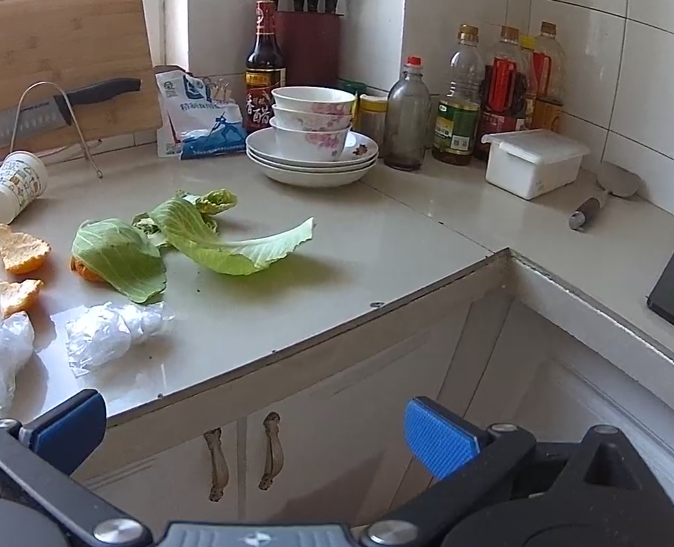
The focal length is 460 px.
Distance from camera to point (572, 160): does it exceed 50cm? yep
